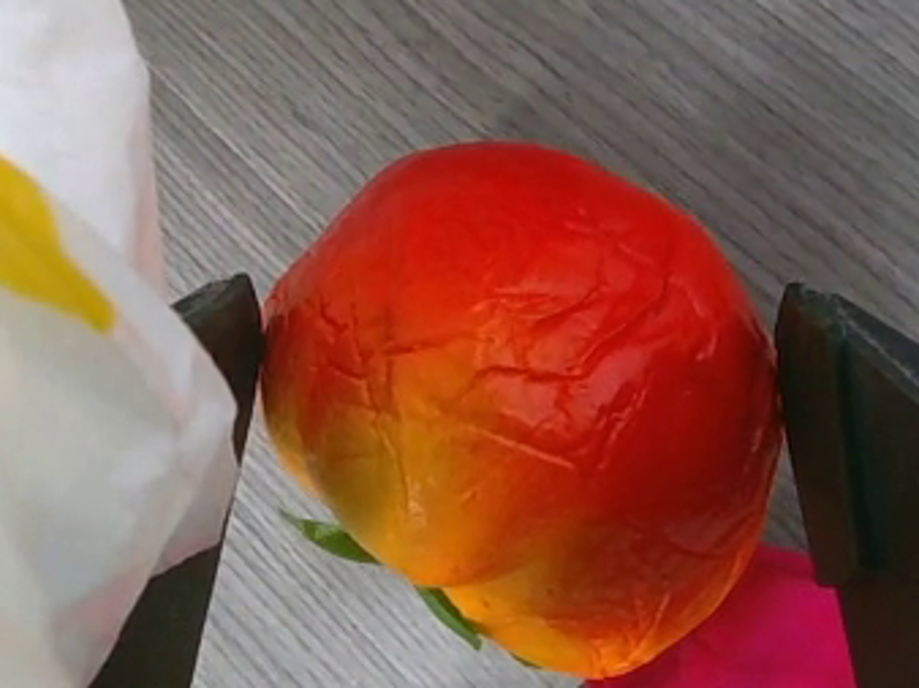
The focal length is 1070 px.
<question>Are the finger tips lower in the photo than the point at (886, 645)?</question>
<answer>no</answer>
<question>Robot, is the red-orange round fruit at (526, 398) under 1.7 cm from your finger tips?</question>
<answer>no</answer>
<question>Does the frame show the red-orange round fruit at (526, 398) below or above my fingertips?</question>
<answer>below</answer>
